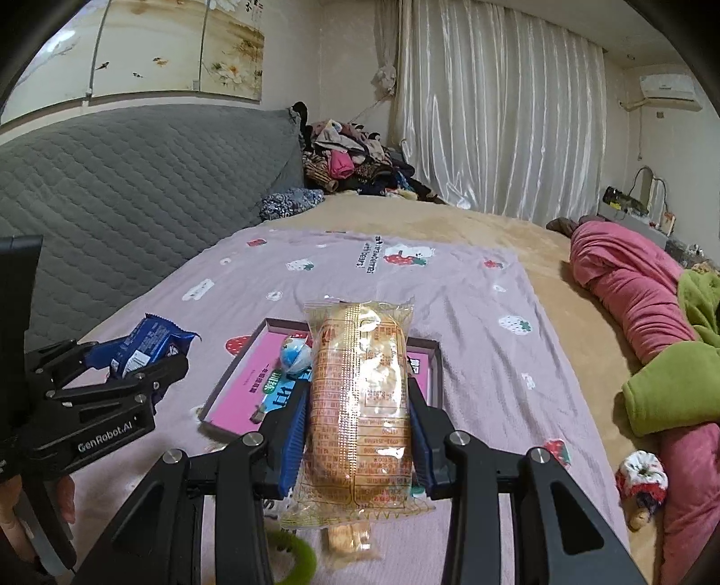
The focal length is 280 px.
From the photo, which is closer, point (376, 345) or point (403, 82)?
point (376, 345)

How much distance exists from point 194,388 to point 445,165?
2449 millimetres

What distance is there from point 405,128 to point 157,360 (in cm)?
258.1

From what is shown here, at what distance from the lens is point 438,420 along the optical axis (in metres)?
0.08

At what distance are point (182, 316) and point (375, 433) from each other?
1.894ft

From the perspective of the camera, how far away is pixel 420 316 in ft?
1.71

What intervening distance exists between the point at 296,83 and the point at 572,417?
2.59 m

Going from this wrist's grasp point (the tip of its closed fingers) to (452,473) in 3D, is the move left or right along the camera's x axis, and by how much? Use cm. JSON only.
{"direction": "right", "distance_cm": 2.5}

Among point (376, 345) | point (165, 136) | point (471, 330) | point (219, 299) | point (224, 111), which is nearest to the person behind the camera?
point (376, 345)

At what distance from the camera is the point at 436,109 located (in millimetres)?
1847

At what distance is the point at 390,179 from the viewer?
1.76 metres

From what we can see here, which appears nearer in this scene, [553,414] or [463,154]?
[553,414]

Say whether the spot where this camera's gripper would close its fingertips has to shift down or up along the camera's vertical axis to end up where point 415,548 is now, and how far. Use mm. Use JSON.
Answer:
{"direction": "down", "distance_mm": 200}

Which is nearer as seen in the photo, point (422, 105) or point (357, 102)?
point (422, 105)

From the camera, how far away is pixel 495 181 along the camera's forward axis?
209.3cm

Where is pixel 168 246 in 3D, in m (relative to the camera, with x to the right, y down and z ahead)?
(-0.611, -0.220, 0.726)

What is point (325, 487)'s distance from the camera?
0.08m

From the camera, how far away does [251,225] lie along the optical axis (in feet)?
3.77

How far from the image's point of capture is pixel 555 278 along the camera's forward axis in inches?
28.57

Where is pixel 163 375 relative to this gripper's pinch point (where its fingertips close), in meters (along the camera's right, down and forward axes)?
(-0.125, 0.002, 0.013)

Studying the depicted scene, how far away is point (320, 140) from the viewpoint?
1.66m

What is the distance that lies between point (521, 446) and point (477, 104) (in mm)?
2601

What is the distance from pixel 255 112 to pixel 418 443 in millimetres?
1695

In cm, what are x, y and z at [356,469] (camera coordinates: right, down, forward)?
(0.0, 4.9, 7.9)

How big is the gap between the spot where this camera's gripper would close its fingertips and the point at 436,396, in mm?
276

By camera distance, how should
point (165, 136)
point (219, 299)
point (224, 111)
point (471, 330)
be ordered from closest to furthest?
point (471, 330) → point (219, 299) → point (165, 136) → point (224, 111)

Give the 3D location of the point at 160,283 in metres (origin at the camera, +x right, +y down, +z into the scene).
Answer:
(-0.547, -0.086, 0.625)
